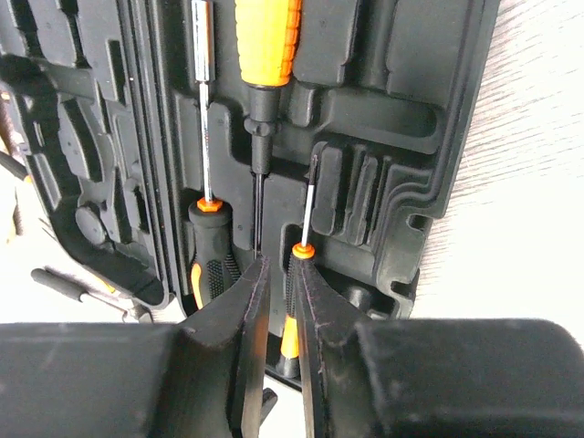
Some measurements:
Which vertical line of a 3x3 composition grid lies farther from the tool case @ column 92, row 100: right or left? Right.
Which edge of the photo, right or left, is the tool case @ column 92, row 100 nearer to? Left.
Sorting the small screwdriver @ column 303, row 251 and the large screwdriver @ column 268, row 23 by pixel row counted from the top, smallest first, which ends up first in the list: the large screwdriver @ column 268, row 23 or the small screwdriver @ column 303, row 251? The large screwdriver.
